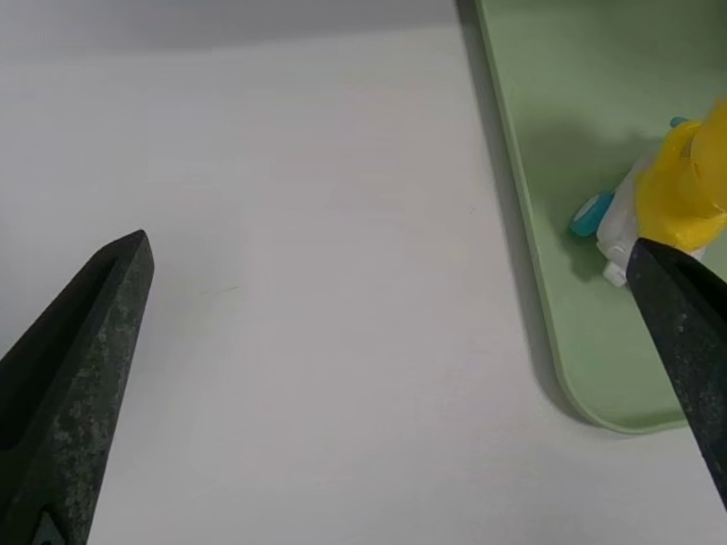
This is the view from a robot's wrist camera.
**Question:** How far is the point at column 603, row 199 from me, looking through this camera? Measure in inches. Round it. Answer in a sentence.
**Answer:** The point at column 603, row 199 sits about 12 inches away.

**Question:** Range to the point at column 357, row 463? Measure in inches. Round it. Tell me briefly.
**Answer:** Close to 11 inches.

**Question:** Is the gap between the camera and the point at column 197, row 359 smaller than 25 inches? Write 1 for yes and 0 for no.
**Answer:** 1

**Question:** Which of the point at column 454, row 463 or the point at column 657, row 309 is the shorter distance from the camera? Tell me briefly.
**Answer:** Closer: the point at column 657, row 309

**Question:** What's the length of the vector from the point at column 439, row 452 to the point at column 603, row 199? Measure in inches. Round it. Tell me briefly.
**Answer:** Just about 6 inches.

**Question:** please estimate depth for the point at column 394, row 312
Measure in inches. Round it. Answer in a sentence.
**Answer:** The point at column 394, row 312 sits about 12 inches away.

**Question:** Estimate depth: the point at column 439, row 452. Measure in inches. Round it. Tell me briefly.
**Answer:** Looks like 12 inches.

